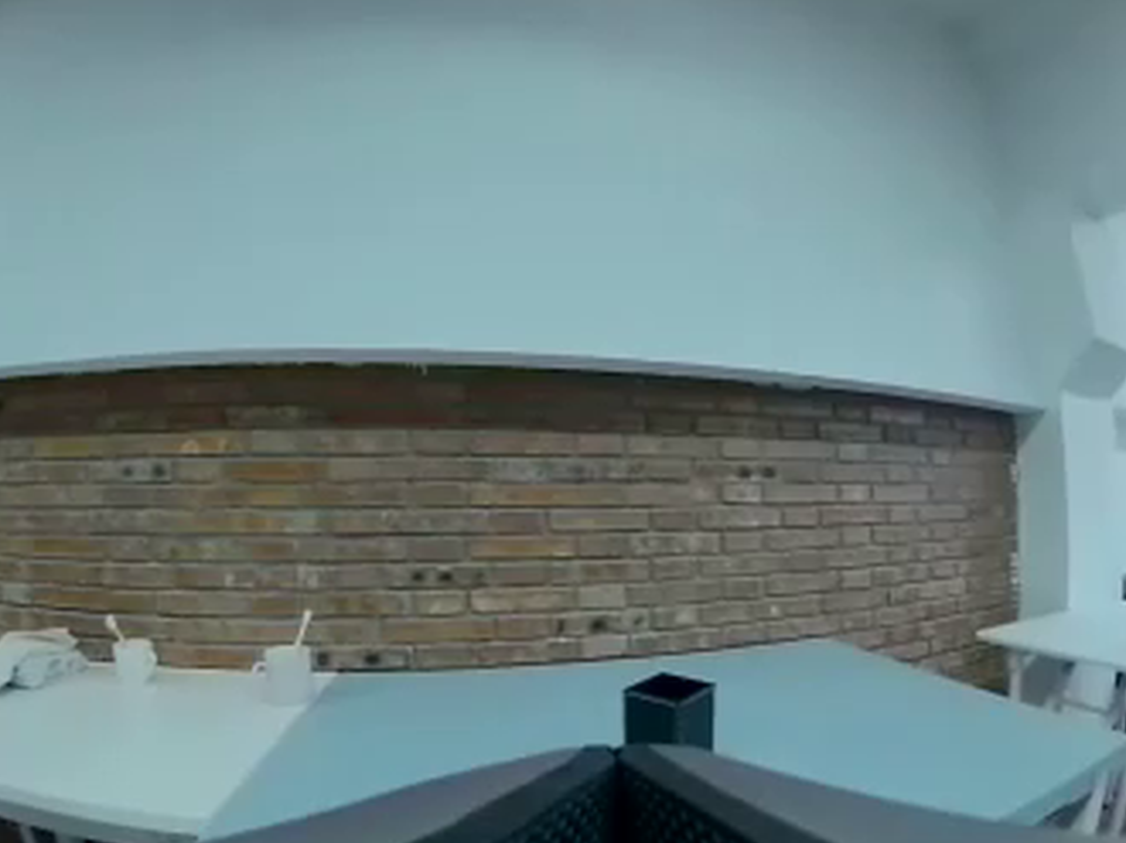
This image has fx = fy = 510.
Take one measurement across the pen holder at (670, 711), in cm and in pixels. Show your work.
Actual span ≈ 11.1 cm
Edge pixels: (621, 708), (713, 712)
Apparent span = √((713 - 621)² + (712 - 708)²) = 92 px
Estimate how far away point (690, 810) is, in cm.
8.0
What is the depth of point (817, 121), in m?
1.155
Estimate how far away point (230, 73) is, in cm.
83.5
